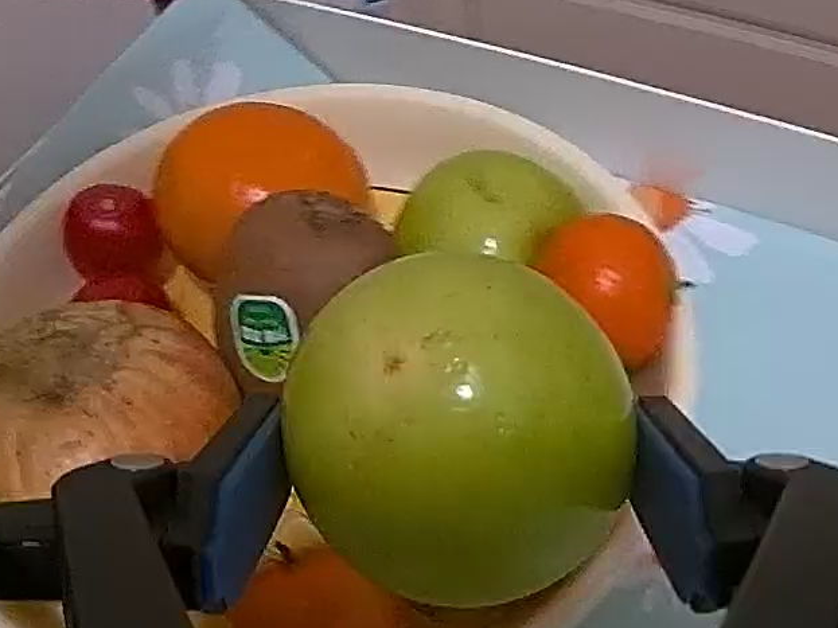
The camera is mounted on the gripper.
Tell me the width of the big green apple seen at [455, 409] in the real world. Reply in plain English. Measured across, the big green apple seen at [455, 409] comes to 4.4 cm.
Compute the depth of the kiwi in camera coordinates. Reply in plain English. The kiwi sits 22.2 cm from the camera.
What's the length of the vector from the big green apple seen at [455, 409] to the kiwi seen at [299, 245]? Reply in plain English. The straight-line distance between the big green apple seen at [455, 409] and the kiwi seen at [299, 245] is 11.4 cm.
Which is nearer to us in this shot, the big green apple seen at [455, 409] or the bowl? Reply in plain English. When the big green apple seen at [455, 409] and the bowl are compared by distance to the camera, the closer is the big green apple.
